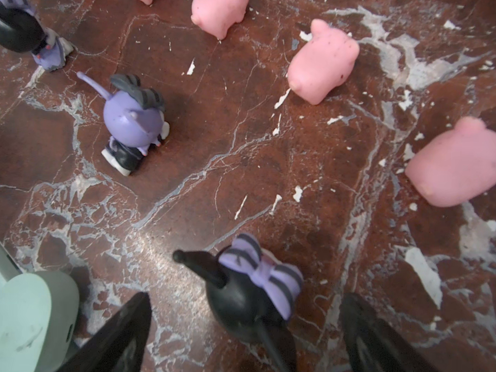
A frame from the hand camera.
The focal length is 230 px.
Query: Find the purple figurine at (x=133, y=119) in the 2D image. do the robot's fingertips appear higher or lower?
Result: Lower.
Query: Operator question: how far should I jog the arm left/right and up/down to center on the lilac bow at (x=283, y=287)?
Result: 0.5 in to the right, then 0.7 in up.
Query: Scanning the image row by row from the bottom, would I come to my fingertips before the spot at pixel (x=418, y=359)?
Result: No.
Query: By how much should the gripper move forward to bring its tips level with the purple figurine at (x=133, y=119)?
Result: 2.3 in.
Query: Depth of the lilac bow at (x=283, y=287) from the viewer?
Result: 3.1 in.
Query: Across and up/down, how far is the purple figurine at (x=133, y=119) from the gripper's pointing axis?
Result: 2.4 in to the left, then 2.2 in up.
